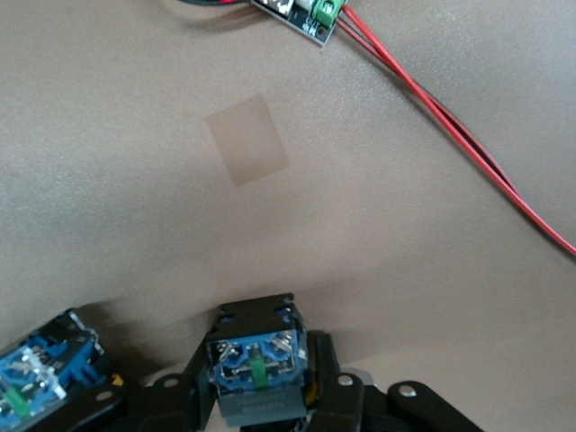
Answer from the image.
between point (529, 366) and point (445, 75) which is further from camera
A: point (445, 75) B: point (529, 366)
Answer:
B
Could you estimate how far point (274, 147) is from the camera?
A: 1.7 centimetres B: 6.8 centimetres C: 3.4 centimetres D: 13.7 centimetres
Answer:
D
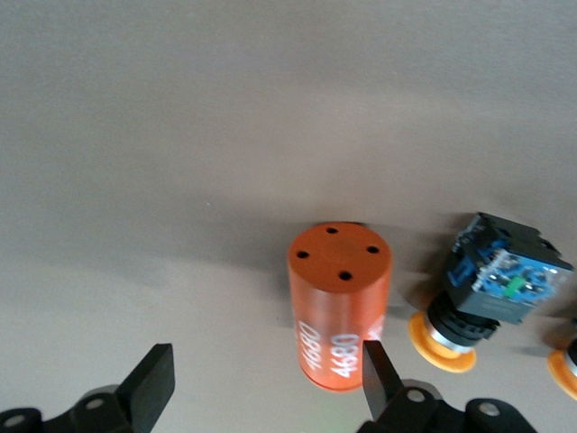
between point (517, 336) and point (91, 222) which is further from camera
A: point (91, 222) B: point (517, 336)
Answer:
B
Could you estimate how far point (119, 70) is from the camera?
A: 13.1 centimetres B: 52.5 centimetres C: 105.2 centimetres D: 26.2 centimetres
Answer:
A
